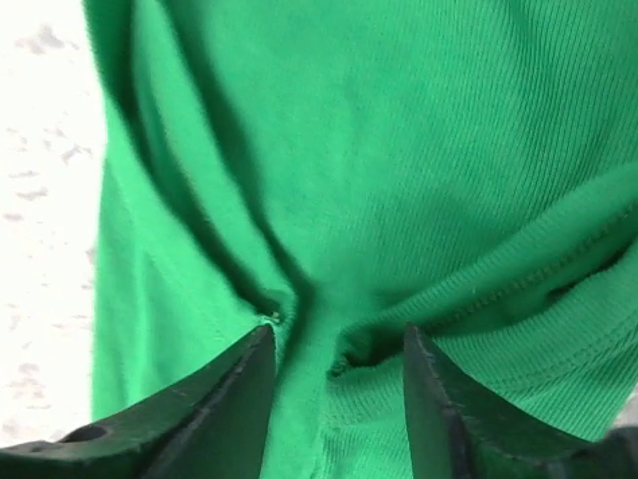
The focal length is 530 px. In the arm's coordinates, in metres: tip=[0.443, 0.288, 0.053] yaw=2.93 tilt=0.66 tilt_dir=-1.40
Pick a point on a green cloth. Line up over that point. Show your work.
Green cloth: pixel (489, 150)
Where the gripper would land: (360, 313)
Error right in the image ~ 0.037 m
Error up in the image ~ 0.052 m
Image right, in the arm's axes = (cos(yaw), sin(yaw)) = (cos(2.93), sin(2.93)) = (-0.978, 0.210)
Image up, in the arm's axes = (-sin(yaw), cos(yaw)) = (-0.210, -0.978)
Move = error right * image right + error up * image up = 0.037 * (-0.978, 0.210) + 0.052 * (-0.210, -0.978) = (-0.047, -0.043) m
Goal = tip + move = (0.443, 0.288) + (-0.047, -0.043) = (0.396, 0.245) m
Length of the move = sqrt((-0.047)**2 + (-0.043)**2) = 0.064 m
Lined up before moving (within 0.02 m)? 0.064 >= 0.02, so no
